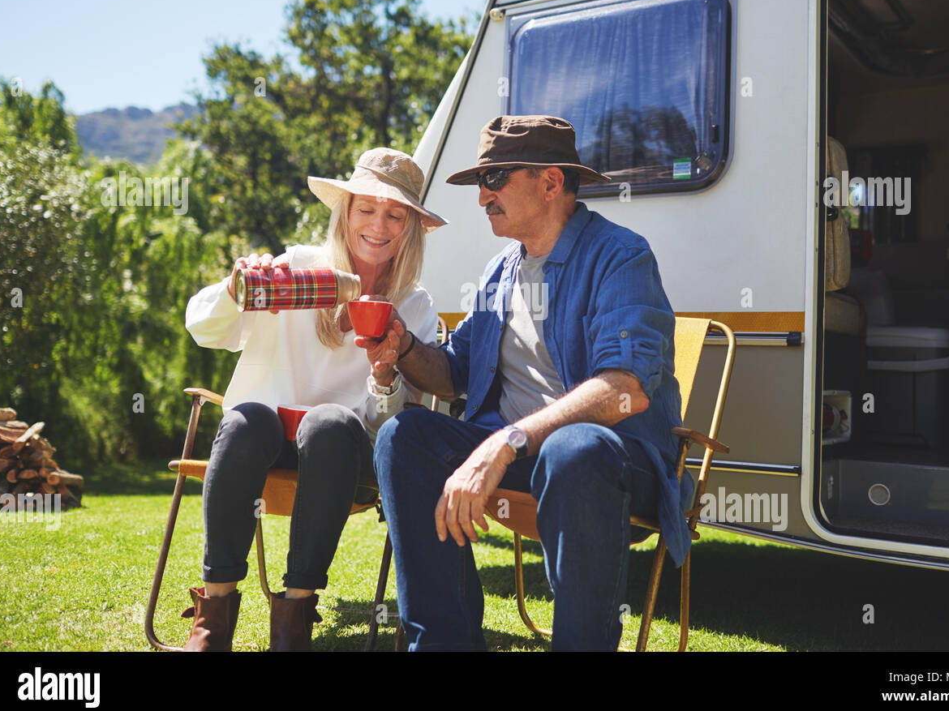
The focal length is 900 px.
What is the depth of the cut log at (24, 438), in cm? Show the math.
Endpoints: (8, 454), (43, 422)
True size ≈ 30.4 cm
Apparent size = √((43 - 8)² + (454 - 422)²) = 47 px
Depth = focal length × true size / apparent size = 900 × 30.4 / 47 = 582.1 cm
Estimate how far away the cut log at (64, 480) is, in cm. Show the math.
Endpoints: (45, 479), (83, 479)
True size ≈ 24.2 cm
Apparent size = 83 - 45 = 38 px
Depth = focal length × true size / apparent size = 900 × 24.2 / 38 = 573.2 cm
